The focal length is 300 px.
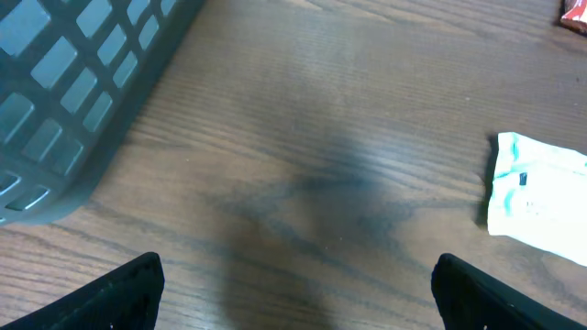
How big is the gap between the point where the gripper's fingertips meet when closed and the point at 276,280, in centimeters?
12.0

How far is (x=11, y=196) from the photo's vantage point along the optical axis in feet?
0.50

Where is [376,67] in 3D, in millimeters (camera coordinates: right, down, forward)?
(76, -93, 280)

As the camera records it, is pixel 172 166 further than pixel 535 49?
No

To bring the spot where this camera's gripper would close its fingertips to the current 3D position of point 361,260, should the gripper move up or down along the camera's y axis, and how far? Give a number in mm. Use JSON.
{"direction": "down", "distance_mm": 34}

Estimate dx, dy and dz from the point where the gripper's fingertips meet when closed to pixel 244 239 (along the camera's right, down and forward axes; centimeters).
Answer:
(-3.6, 2.0, 12.0)

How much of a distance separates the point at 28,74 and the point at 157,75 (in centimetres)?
13.2

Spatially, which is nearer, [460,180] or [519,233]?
[519,233]

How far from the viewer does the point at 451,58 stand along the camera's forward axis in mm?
289

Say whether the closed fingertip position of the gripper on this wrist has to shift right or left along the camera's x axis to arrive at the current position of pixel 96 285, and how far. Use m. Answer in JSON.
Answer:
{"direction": "left", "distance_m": 0.047}

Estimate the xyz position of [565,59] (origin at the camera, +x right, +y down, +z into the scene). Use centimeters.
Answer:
(26.8, -10.6, 29.4)

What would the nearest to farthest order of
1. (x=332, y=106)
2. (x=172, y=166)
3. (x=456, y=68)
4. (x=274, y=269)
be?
1. (x=274, y=269)
2. (x=172, y=166)
3. (x=332, y=106)
4. (x=456, y=68)

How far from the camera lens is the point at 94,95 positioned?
7.19 inches

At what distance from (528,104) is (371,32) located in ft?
0.53

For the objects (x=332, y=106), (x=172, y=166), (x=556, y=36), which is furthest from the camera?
(x=556, y=36)

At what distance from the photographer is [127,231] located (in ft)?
0.70

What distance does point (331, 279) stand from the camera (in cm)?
20.7

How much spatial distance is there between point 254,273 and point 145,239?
0.271ft

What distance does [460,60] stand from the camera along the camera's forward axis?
28.8 cm

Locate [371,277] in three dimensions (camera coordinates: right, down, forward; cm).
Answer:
(5.3, 7.8, 20.8)

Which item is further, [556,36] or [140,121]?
[556,36]

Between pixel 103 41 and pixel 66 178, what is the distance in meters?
0.09

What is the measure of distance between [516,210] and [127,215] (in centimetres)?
28.0

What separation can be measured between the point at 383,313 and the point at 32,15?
25.0 centimetres

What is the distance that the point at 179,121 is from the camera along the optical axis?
250 mm

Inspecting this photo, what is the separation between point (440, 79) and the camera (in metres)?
0.28

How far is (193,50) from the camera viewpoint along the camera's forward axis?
27.9 centimetres
